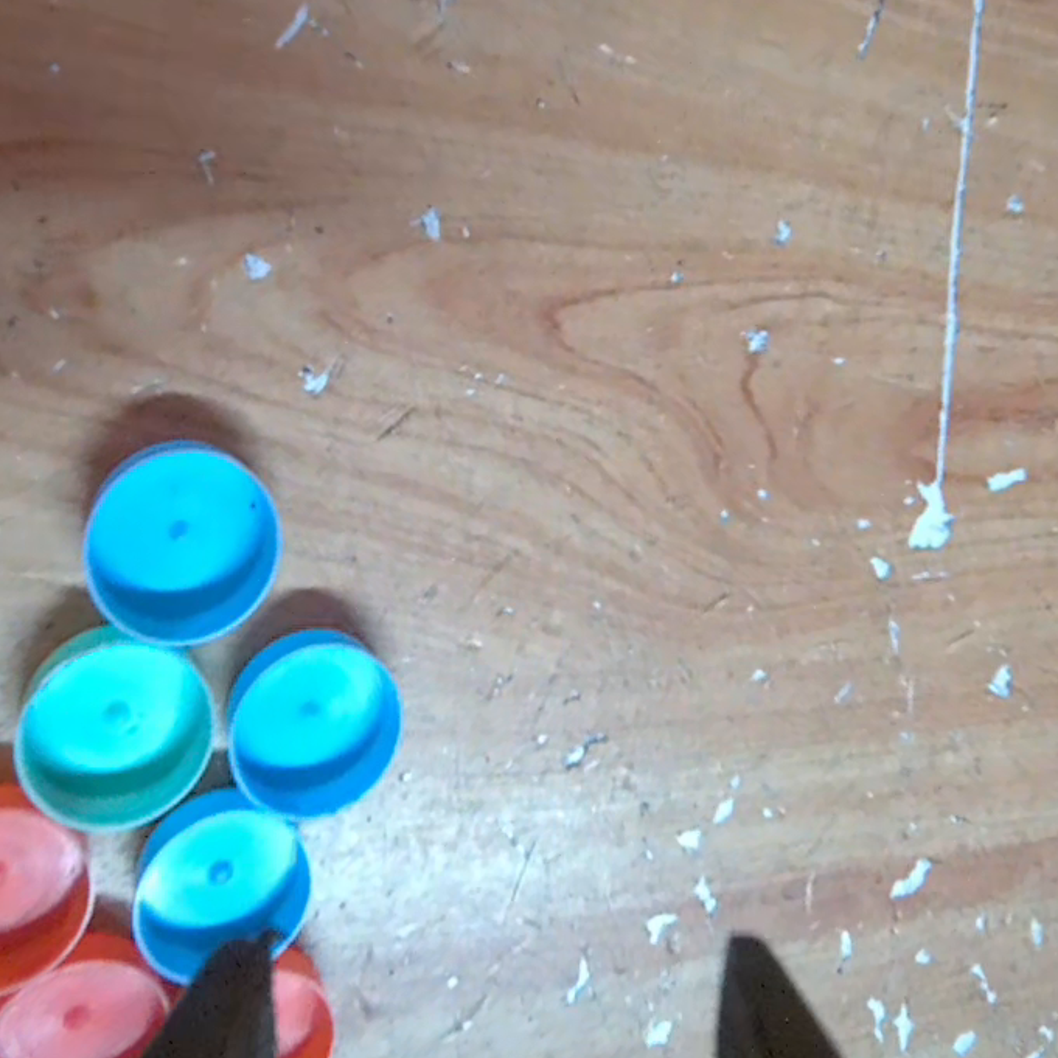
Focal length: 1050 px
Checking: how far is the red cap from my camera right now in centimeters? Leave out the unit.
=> 15.7
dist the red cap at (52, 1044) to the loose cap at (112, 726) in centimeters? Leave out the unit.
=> 4.8
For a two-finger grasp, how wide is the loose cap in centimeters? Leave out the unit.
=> 2.7
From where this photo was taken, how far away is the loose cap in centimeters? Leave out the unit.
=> 15.2
